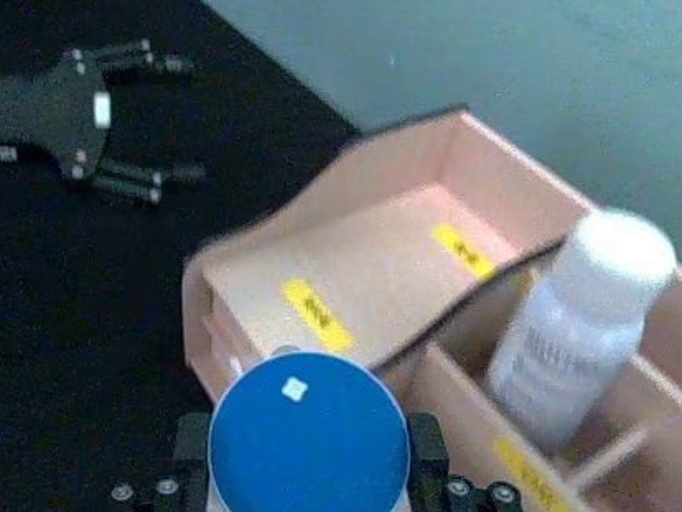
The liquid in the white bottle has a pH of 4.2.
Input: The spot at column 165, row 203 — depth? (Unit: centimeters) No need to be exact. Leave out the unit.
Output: 50
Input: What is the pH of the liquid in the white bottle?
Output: pH 4.2
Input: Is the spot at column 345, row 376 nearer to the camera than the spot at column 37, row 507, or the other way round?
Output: spot at column 345, row 376
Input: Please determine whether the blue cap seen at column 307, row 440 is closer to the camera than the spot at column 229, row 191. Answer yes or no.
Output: yes
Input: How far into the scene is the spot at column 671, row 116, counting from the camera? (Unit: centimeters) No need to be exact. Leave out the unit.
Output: 39
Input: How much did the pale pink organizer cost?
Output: Can't tell from the photo.
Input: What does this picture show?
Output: A gripper holds something with a round blue top near a pink compartment organizer containing a white bottle, with another dark robot gripper over a black surface in the background.
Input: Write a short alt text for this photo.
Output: A robot gripper holds a blue-topped object beside a pink organizer with yellow labels.
